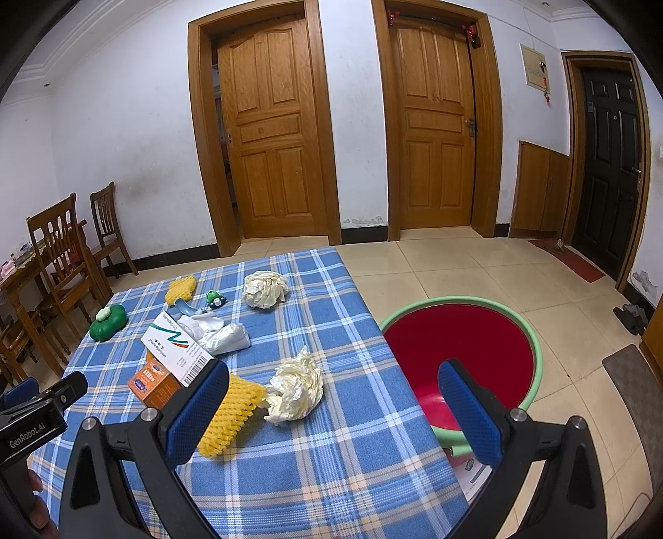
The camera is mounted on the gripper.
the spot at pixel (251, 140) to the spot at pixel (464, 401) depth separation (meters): 1.6
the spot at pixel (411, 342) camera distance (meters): 0.4
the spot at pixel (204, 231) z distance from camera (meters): 1.8
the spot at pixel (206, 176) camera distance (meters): 1.6
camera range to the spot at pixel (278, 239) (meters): 2.1
